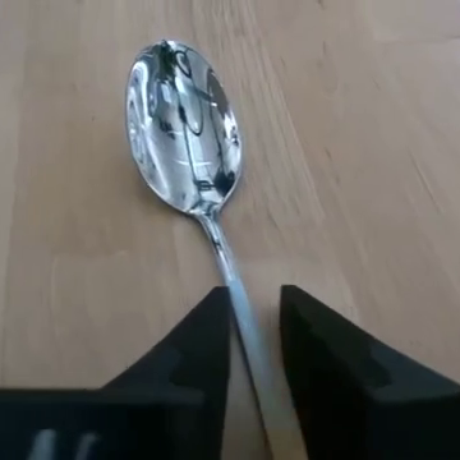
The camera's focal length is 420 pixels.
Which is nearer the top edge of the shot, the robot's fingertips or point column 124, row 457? the robot's fingertips
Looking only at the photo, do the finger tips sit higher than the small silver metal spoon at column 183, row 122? no
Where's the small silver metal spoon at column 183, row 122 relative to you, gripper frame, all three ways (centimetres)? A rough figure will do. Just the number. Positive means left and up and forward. (2, 4, 2)
